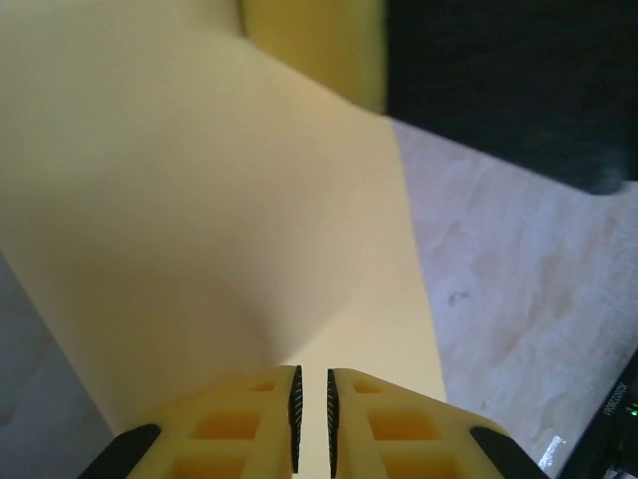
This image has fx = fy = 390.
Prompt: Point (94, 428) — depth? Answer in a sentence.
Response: From where the picture was taken, point (94, 428) is about 7.7 cm away.

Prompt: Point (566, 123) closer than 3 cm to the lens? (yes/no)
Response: no

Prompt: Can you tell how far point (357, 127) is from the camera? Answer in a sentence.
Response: The picture puts point (357, 127) at a depth of 10.3 cm.

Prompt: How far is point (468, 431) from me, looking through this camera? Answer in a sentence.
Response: The estimated depth of point (468, 431) from the camera is 6.3 cm.

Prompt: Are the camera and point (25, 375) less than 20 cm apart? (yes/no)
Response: yes

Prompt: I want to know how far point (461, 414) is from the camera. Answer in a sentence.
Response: From the viewpoint of this photo, point (461, 414) is 6.8 cm away.

